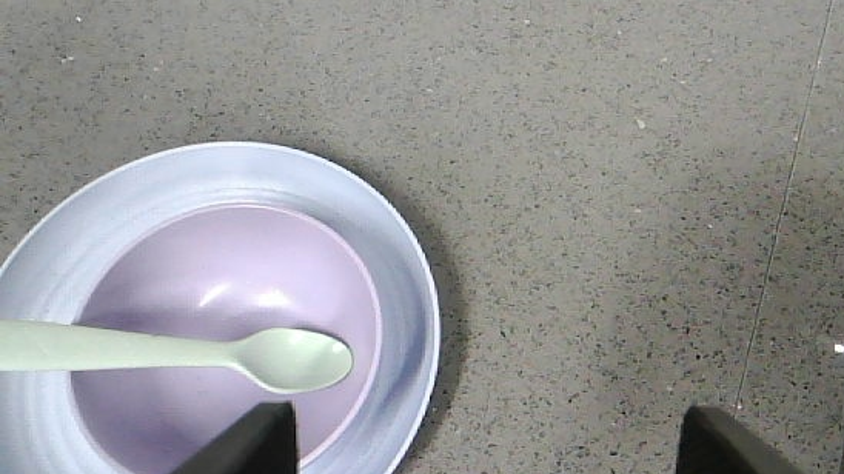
### Distance from the jaw tips to the small spoon located at x=288, y=362 along the approach axis, in millimeters? Number only.
223

### does the gripper need to shift left to line up with the purple bowl located at x=227, y=271
True or false?
True.

### Sideways adjustment for the small spoon located at x=288, y=362, in millimeters?
left 95

### How far is the purple bowl located at x=227, y=271 from where the picture was taken, in millimeters? Number only.
383

